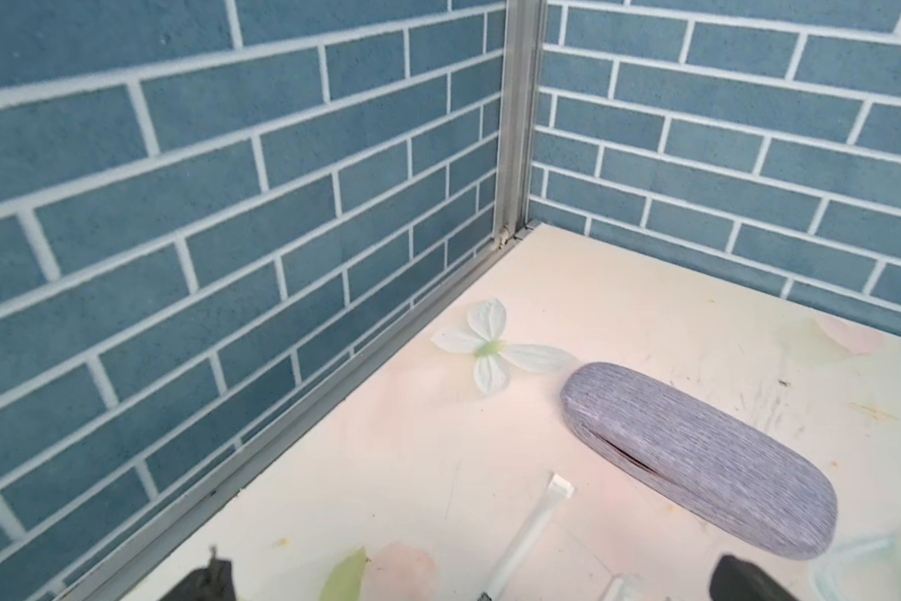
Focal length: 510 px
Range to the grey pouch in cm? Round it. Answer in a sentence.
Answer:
The picture puts the grey pouch at a depth of 29 cm.
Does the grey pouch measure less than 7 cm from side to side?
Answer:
yes
